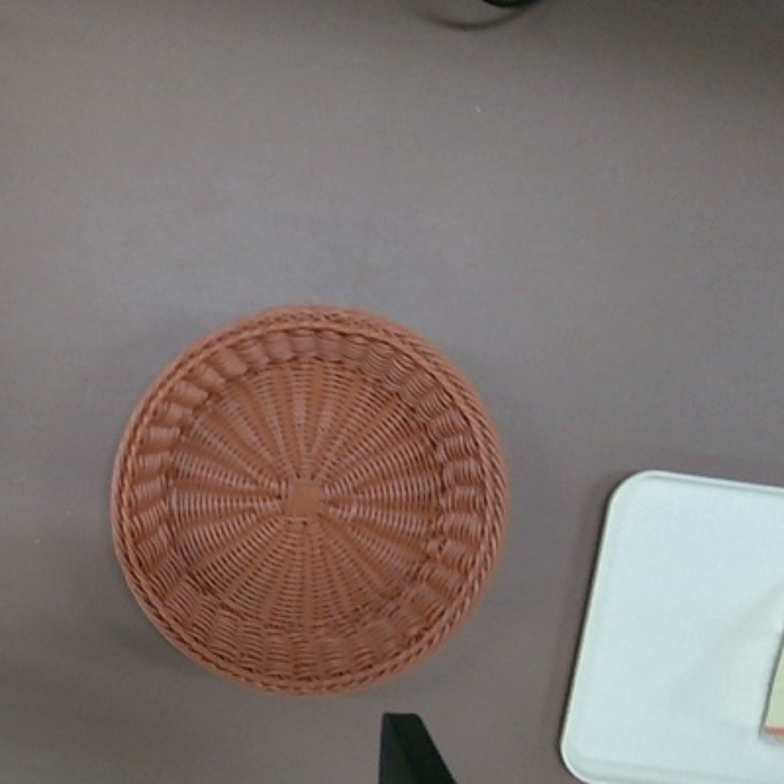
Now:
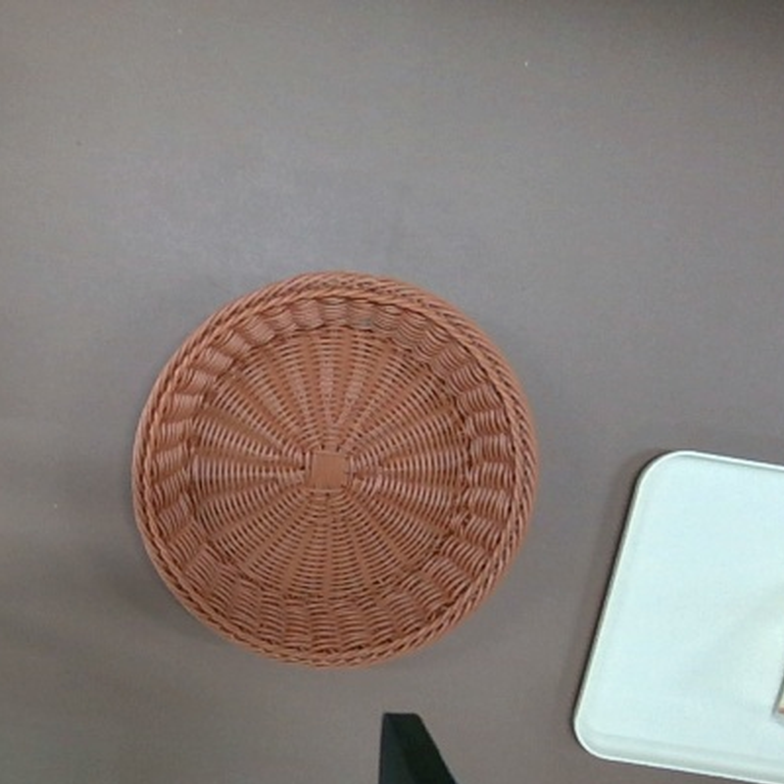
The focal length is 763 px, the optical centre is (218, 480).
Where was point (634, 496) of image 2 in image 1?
[605, 517]
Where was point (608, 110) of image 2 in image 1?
[558, 150]
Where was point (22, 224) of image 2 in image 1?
[3, 268]
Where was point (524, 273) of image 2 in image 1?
[486, 304]
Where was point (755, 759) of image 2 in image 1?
[745, 782]
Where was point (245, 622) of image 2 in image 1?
[226, 651]
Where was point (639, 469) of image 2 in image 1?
[610, 490]
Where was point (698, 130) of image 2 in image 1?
[643, 167]
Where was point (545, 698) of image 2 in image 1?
[531, 724]
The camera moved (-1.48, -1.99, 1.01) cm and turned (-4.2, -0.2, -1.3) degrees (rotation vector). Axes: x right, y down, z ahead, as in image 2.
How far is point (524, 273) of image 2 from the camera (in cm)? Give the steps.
Match in image 1: (486, 304)
Lens distortion: small
Corrected for the turn = (486, 304) rotated by (4.2, 0.2, 1.3) degrees = (499, 250)
Parallax in x = 499 - 524 = -25 px
Pixels from centre = 499 - 218 = 281 px
Depth = (focal length · move right - pixels from centre · move ahead) / parallax = (763 · (-1.48) - 281 · 1.01) / (-25) = (-1129.24 - 283.81) / (-25) = -1413.05 / (-25) = 56.5 cm
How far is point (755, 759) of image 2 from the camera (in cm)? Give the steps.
Match in image 1: (745, 782)
Lens distortion: small
Corrected for the turn = (745, 782) rotated by (4.2, 0.2, 1.3) degrees = (729, 731)
Parallax in y = 731 - 759 = -28 px
Pixels from centre = 731 - 480 = 251 px
Depth = (focal length · move down - pixels from centre · move ahead) / parallax = (763 · (-1.99) - 251 · 1.01) / (-28) = (-1518.37 - 253.51) / (-28) = -1771.88 / (-28) = 63.3 cm
